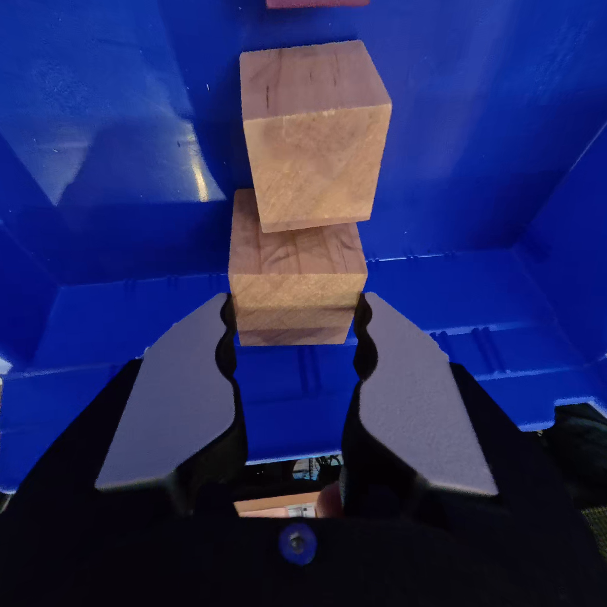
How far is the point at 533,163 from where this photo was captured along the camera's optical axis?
155 mm

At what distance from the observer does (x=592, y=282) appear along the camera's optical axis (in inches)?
6.12

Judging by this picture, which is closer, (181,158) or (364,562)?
(364,562)

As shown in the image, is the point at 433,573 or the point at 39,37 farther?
the point at 39,37

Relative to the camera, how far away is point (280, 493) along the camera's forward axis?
1.17 metres

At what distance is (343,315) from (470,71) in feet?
0.32

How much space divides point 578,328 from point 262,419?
0.16 meters

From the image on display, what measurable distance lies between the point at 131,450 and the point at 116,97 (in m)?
0.11

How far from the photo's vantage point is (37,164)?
123mm

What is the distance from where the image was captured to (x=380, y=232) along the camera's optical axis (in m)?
0.18

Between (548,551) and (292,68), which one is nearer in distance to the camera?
(548,551)

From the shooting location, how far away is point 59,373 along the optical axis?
0.15 m

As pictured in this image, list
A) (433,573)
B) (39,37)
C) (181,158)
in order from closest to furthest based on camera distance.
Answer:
(433,573) < (39,37) < (181,158)

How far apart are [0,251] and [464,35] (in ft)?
0.66

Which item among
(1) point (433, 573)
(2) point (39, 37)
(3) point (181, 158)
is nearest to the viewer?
(1) point (433, 573)

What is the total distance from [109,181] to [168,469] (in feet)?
0.40

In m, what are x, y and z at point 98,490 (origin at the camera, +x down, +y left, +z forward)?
(0.035, 0.038, 0.056)

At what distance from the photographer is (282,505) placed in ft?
3.62

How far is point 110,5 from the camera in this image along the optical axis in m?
0.09

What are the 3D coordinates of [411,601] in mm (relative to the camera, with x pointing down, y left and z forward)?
(41, -15, 41)

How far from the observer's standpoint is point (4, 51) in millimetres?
97

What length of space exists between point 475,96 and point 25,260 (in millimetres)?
209

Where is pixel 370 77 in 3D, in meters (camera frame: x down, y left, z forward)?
(-0.061, -0.018, 0.093)
